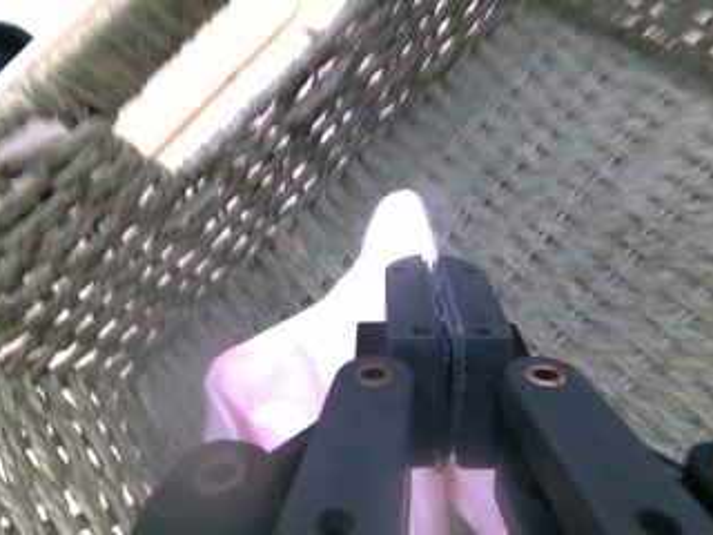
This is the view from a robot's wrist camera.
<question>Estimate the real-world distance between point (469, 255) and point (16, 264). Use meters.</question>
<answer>about 0.143 meters</answer>
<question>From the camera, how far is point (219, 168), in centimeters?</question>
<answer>about 16.0 centimeters</answer>
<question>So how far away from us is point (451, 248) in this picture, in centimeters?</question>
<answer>about 18.6 centimeters</answer>
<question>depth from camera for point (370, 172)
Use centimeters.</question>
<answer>about 20.5 centimeters</answer>
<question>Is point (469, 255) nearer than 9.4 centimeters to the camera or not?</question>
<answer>no</answer>
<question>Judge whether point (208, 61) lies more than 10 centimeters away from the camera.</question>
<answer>yes</answer>
